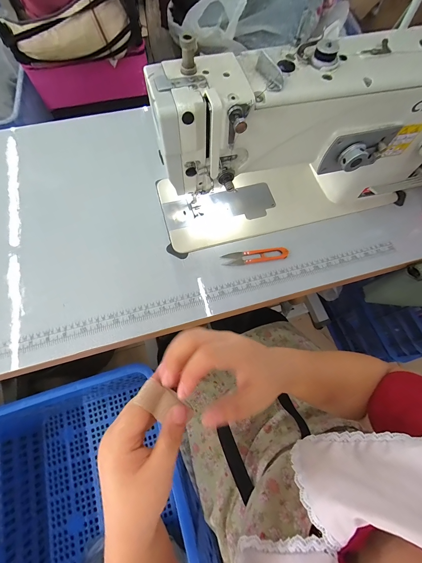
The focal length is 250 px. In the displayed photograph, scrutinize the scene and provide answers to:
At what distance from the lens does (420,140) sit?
0.380m

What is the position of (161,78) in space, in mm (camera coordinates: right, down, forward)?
(-54, -224, 276)

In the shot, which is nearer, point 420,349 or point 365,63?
point 365,63

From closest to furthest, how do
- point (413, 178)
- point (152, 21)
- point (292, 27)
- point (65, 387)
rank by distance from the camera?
point (413, 178), point (65, 387), point (292, 27), point (152, 21)

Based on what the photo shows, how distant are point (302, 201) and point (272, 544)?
497mm

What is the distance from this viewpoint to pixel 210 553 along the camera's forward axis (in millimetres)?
433

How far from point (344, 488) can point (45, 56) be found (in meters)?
1.205

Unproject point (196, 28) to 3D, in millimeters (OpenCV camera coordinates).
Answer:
(-51, -927, 917)

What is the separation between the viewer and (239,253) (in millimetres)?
451

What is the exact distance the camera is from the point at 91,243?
0.459 metres

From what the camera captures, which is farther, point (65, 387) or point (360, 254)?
point (65, 387)

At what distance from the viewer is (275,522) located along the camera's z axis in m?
0.269

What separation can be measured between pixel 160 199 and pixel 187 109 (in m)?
0.246

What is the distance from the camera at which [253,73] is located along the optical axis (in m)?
0.281

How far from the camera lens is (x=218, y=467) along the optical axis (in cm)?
46.8

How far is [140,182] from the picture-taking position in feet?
1.646

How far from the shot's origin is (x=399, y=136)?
368mm

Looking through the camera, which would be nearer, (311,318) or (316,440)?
(316,440)

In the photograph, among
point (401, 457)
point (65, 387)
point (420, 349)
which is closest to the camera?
point (401, 457)

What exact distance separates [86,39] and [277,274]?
91.1cm

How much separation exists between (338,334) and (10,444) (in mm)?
1183

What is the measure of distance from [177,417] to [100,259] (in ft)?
1.072

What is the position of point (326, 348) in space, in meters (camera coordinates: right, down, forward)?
(0.533, 0.309, 1.155)
